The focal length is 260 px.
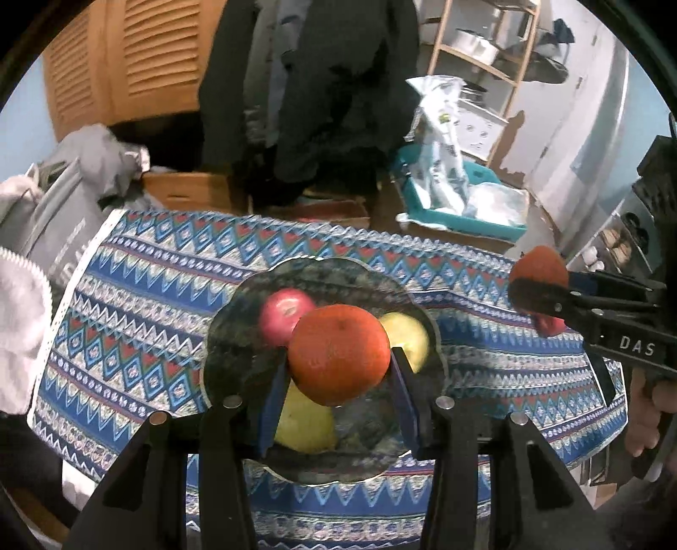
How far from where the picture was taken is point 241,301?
267mm

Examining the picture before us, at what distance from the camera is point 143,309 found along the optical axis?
269 mm

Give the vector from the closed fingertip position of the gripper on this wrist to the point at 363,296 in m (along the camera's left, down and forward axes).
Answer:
(-0.031, -0.022, 0.171)

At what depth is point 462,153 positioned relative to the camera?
2.209 feet

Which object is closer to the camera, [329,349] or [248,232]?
[329,349]

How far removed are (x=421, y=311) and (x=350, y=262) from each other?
0.099 metres

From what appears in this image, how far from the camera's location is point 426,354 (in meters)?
0.238

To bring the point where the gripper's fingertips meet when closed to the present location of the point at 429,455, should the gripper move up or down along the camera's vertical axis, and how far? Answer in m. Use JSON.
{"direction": "down", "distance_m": 0.017}

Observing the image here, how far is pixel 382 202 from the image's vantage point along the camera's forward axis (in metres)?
0.658

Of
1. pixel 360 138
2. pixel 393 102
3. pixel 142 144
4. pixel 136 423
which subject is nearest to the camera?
pixel 136 423

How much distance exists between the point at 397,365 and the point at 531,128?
197.1cm

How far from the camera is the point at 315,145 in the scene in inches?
18.51

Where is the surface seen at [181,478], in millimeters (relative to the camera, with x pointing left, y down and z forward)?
(47, 58, 51)

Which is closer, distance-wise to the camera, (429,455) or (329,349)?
(429,455)

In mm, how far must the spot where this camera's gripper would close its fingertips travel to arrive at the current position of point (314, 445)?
120

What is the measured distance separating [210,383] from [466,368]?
281 millimetres

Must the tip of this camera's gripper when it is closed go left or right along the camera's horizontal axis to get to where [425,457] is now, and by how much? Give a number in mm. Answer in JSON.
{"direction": "right", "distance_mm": 28}

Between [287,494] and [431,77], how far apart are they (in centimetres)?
67.8

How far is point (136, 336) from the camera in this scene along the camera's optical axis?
0.249 m

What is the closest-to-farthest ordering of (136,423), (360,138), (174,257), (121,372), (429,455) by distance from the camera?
(429,455)
(136,423)
(121,372)
(174,257)
(360,138)

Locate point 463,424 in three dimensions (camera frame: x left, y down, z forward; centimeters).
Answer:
(-3.8, 4.2, 6.4)

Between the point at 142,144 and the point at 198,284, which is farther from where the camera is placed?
the point at 142,144

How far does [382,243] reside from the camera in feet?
1.206

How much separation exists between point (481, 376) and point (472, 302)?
114mm

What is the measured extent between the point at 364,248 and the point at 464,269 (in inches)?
6.32

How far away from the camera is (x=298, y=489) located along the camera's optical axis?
0.192m

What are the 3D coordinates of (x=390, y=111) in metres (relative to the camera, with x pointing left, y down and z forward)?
(-0.115, -0.377, 0.461)
